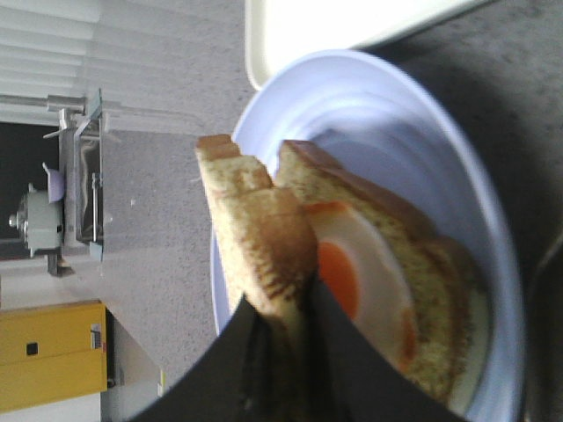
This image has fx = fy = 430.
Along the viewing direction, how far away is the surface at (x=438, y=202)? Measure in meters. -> It's about 0.177 meters away.
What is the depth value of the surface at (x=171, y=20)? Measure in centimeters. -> Maybe 50.4 centimeters.
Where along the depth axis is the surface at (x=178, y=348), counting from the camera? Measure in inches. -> Roughly 18.4 inches from the viewpoint.
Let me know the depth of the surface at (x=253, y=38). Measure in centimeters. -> 29.6 centimeters from the camera.
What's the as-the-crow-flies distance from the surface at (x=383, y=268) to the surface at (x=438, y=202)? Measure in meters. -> Straight line: 0.041 meters.
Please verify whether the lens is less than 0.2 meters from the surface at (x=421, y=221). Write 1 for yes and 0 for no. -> 1
